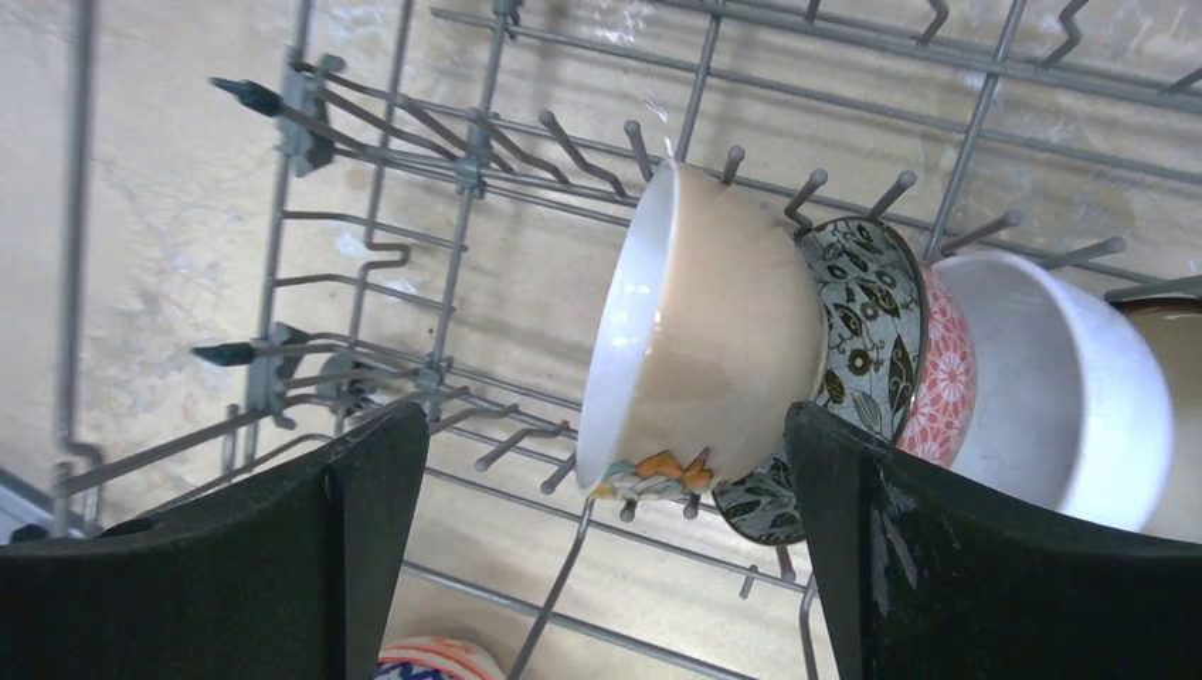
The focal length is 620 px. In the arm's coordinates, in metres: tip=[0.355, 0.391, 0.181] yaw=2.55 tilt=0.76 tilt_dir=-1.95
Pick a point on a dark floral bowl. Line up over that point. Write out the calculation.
Dark floral bowl: pixel (865, 326)
Spot straight below the gripper: (615, 402)
Error right in the picture ≈ 0.065 m
Error up in the picture ≈ 0.018 m
Picture right, in the arm's axes = (cos(yaw), sin(yaw)) = (cos(2.55), sin(2.55)) = (-0.830, 0.558)
Picture up, in the arm's axes = (-sin(yaw), cos(yaw)) = (-0.558, -0.830)
Move = error right * picture right + error up * picture up = 0.065 * (-0.830, 0.558) + 0.018 * (-0.558, -0.830) = (-0.064, 0.021) m
New position = tip + move = (0.355, 0.391) + (-0.064, 0.021) = (0.291, 0.412) m
Length of the move = sqrt((-0.064)^2 + 0.021^2) = 0.067 m
Lined up to begin with (within 0.02 m)? 0.067 >= 0.02, so no
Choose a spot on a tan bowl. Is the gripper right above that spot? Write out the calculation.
Tan bowl: pixel (709, 340)
Spot straight below the gripper: (615, 402)
Error right in the picture ≈ 0.023 m
Error up in the picture ≈ 0.016 m
Picture right, in the arm's axes = (cos(yaw), sin(yaw)) = (cos(2.55), sin(2.55)) = (-0.830, 0.558)
Picture up, in the arm's axes = (-sin(yaw), cos(yaw)) = (-0.558, -0.830)
Move = error right * picture right + error up * picture up = 0.023 * (-0.830, 0.558) + 0.016 * (-0.558, -0.830) = (-0.028, 0.000) m
New position = tip + move = (0.355, 0.391) + (-0.028, 0.000) = (0.327, 0.391) m
Length of the move = sqrt((-0.028)^2 + 0.000^2) = 0.028 m
Lined up (within 0.02 m)? 0.028 >= 0.02, so no
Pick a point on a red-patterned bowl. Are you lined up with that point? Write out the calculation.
Red-patterned bowl: pixel (943, 383)
Spot straight below the gripper: (615, 402)
Error right in the picture ≈ 0.086 m
Error up in the picture ≈ 0.003 m
Picture right, in the arm's axes = (cos(yaw), sin(yaw)) = (cos(2.55), sin(2.55)) = (-0.830, 0.558)
Picture up, in the arm's axes = (-sin(yaw), cos(yaw)) = (-0.558, -0.830)
Move = error right * picture right + error up * picture up = 0.086 * (-0.830, 0.558) + 0.003 * (-0.558, -0.830) = (-0.073, 0.045) m
New position = tip + move = (0.355, 0.391) + (-0.073, 0.045) = (0.282, 0.436) m
Length of the move = sqrt((-0.073)^2 + 0.045^2) = 0.086 m
Lined up (within 0.02 m)? 0.086 >= 0.02, so no
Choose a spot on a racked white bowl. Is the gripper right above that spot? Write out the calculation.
Racked white bowl: pixel (1049, 383)
Spot straight below the gripper: (615, 402)
Error right in the picture ≈ 0.113 m
Error up in the picture ≈ 0.005 m
Picture right, in the arm's axes = (cos(yaw), sin(yaw)) = (cos(2.55), sin(2.55)) = (-0.830, 0.558)
Picture up, in the arm's axes = (-sin(yaw), cos(yaw)) = (-0.558, -0.830)
Move = error right * picture right + error up * picture up = 0.113 * (-0.830, 0.558) + 0.005 * (-0.558, -0.830) = (-0.097, 0.059) m
New position = tip + move = (0.355, 0.391) + (-0.097, 0.059) = (0.258, 0.450) m
Length of the move = sqrt((-0.097)^2 + 0.059^2) = 0.114 m
Lined up (within 0.02 m)? 0.114 >= 0.02, so no
